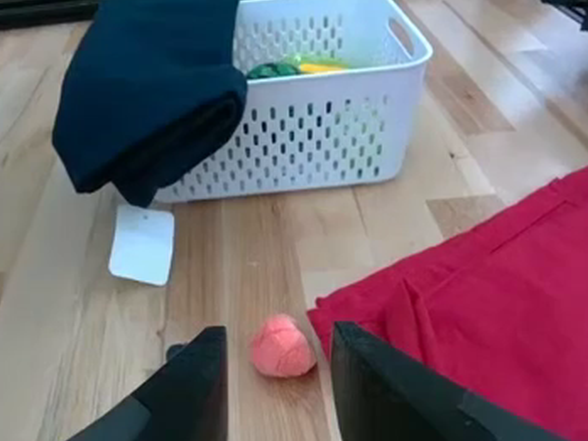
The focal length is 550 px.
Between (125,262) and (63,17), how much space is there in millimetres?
520

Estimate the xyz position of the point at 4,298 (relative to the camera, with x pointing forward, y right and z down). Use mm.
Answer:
(302, -171, 46)

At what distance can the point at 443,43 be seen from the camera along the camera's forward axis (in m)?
0.576

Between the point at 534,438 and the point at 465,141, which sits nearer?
the point at 534,438

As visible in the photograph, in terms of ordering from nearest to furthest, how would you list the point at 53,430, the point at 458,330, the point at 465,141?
the point at 53,430
the point at 458,330
the point at 465,141

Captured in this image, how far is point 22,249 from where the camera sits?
0.337 meters

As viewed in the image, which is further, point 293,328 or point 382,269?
point 382,269

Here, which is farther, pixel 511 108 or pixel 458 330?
pixel 511 108

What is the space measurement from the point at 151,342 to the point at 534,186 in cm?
26.5

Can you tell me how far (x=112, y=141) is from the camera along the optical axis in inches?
11.69

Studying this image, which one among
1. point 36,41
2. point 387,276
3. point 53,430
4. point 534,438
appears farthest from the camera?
point 36,41

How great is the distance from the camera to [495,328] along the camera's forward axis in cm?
27.2

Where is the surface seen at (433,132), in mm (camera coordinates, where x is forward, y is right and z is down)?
(438, 104, -66)

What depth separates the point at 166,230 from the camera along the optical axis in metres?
0.328

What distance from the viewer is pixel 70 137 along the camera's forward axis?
31.3 cm

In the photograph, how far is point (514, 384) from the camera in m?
0.247

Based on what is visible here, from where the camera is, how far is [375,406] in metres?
0.082

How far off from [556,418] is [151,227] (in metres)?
0.227

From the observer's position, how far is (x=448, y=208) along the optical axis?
1.190 feet

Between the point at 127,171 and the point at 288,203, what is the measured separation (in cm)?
11.3

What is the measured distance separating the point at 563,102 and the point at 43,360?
431 mm

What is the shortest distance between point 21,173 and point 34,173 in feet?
0.038

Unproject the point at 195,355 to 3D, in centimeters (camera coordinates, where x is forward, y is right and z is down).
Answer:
(8.7, -1.6, 2.2)
